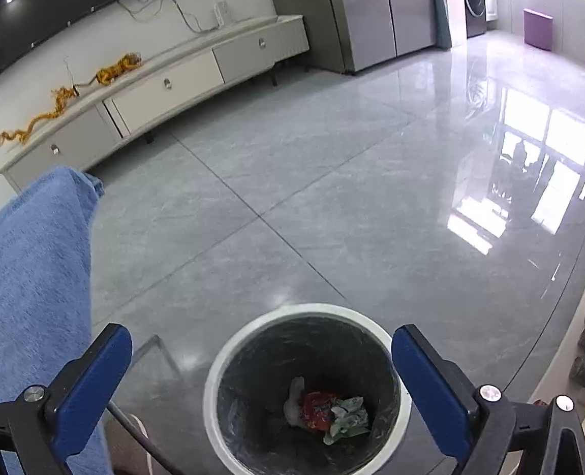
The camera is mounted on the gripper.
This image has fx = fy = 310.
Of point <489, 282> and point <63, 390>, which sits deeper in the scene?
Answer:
Point <489, 282>
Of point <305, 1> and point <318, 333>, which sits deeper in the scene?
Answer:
Point <305, 1>
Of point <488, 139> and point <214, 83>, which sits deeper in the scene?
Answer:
Point <214, 83>
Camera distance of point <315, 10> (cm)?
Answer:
About 140.1cm
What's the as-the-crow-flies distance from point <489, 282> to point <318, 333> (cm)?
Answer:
About 50.2cm
